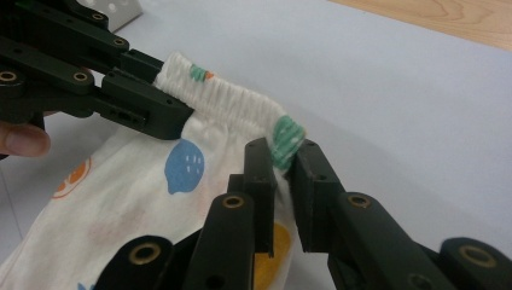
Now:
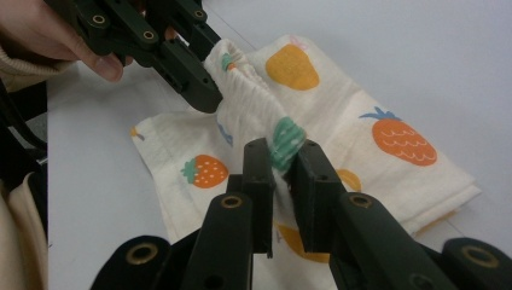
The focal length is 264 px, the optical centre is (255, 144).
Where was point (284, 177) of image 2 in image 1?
moved
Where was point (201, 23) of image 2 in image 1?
moved
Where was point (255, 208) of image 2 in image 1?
on the gripper
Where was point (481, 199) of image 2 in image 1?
out of view
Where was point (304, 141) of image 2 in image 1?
on the gripper
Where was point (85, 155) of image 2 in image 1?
out of view
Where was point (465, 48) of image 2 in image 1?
hidden
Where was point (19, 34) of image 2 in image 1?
out of view
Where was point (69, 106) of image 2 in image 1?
out of view
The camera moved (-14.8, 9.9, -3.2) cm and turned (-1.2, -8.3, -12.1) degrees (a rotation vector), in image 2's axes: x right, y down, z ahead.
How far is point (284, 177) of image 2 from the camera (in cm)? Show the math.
In image 1: it moved, so can't triangulate
Depth by eye ≈ 9.5 cm
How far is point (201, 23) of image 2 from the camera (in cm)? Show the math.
In image 1: it moved, so can't triangulate
Depth by eye ≈ 15.1 cm
